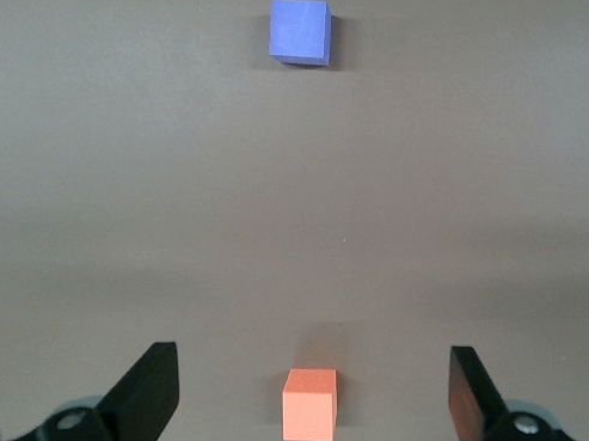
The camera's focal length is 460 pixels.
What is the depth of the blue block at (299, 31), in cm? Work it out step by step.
True size ≈ 6.6 cm
Edges: (299, 63), (301, 0)
Apparent size = √((301 - 299)² + (63 - 0)²) = 63 px
Distance = focal length × true size / apparent size = 460 × 6.6 / 63 = 48.2 cm
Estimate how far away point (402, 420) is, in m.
0.612
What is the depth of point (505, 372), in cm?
59.6
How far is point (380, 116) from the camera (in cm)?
56.3
